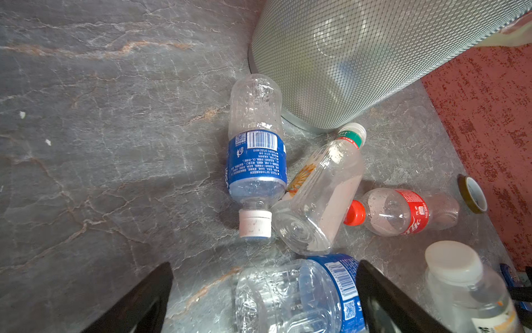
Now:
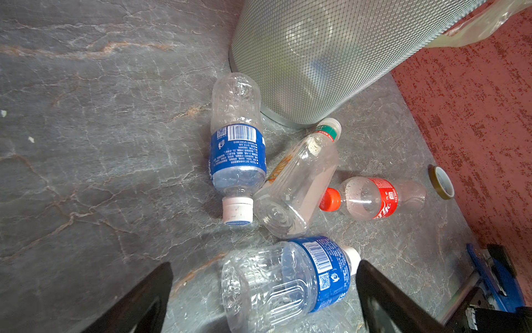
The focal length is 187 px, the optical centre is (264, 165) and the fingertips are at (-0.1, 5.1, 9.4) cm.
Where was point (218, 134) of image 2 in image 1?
[237, 140]
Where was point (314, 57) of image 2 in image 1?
[344, 58]
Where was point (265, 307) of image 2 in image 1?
out of view
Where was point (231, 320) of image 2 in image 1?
out of view
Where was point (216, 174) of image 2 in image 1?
[233, 184]
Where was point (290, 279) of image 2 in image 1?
[312, 307]
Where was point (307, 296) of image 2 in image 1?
[330, 324]
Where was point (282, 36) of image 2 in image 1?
[309, 34]
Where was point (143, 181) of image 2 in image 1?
[157, 188]
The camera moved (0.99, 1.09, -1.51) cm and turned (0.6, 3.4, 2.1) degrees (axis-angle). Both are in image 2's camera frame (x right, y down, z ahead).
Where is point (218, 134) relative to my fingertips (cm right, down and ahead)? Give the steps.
In image 1: (237, 140)
Lens distortion: small
Without the rotation = (237, 140) rotated by (-0.6, -3.4, -2.1) degrees = (225, 143)
Parallax in y = 143 − 134 = 9 px, too small to triangulate
Depth ≈ 19.6 cm
Right of the camera ≈ -4.7 cm
Down from the camera ≈ -3.0 cm
From the fingertips = (right, down, depth) − fingertips = (-4.7, -3.0, 19.6) − (-0.1, 5.1, 9.4) = (-4.6, -8.1, 10.2) cm
Is that point where the fingertips would close? no
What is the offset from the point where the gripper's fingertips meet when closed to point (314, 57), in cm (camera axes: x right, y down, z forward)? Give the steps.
In image 1: (344, 58)
Lens distortion: small
Without the rotation = (344, 58) rotated by (-0.6, -3.4, -2.1) degrees = (327, 60)
Parallax in x = 327 − 314 = 13 px
Pixels from centre = 327 − 264 = 63 px
Depth = (focal length × move right − pixels from centre × move ahead) ÷ parallax = (187 × 0.99 − 63 × (-1.51)) ÷ 13 = (185.13 − (-95.13)) ÷ 13 = 280.26 ÷ 13 = 21.6 cm
Right of the camera ≈ 5.7 cm
Down from the camera ≈ -11.7 cm
From the fingertips = (right, down, depth) − fingertips = (5.7, -11.7, 21.6) − (-0.1, 5.1, 9.4) = (5.8, -16.8, 12.2) cm
Is that point where the fingertips would close? no
